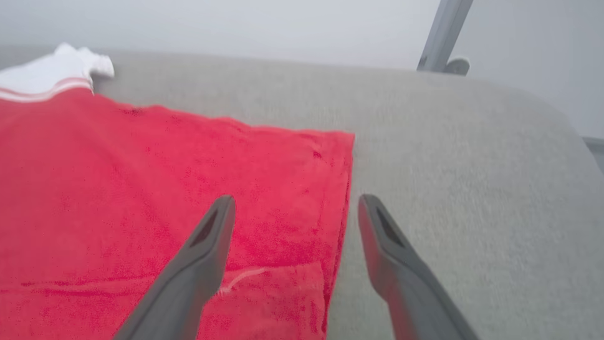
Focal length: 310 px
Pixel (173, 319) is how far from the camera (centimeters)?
7 cm from the camera.
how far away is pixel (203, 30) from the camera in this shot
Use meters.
Its depth is about 0.54 m.
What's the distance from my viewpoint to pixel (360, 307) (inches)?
8 in.
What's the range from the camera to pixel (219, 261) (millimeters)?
The depth is 88 mm.
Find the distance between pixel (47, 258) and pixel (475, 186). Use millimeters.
They're about 353 mm apart.
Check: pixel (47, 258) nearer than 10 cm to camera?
no
